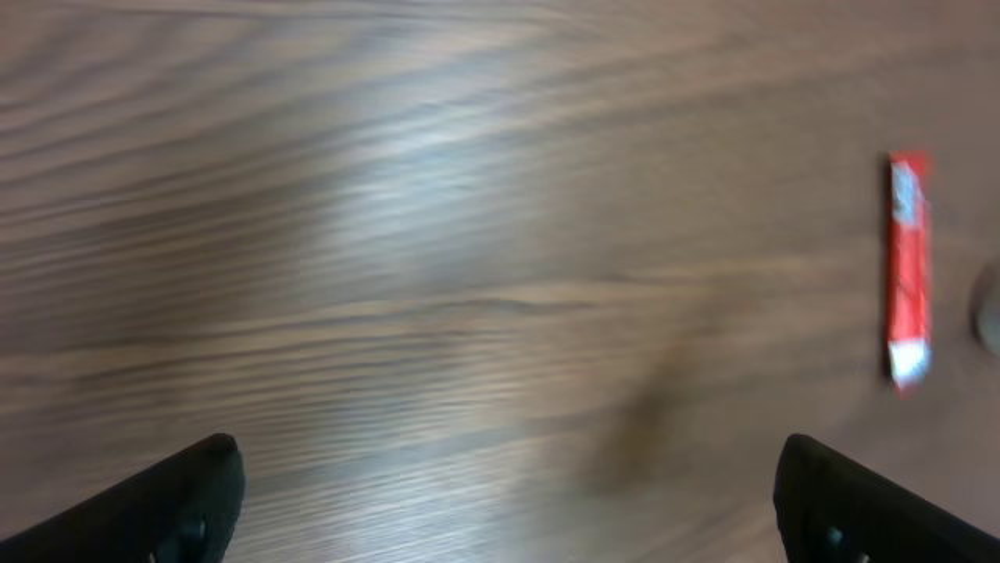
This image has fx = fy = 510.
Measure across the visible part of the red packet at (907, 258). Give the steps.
Real size ≈ 16.2 cm
Edge pixels: (907, 152), (909, 386)
Size in pixels = √((909 − 907)² + (386 − 152)²) = 234 px
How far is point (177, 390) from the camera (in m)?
0.210
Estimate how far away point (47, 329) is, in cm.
19.3
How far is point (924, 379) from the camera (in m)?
0.359
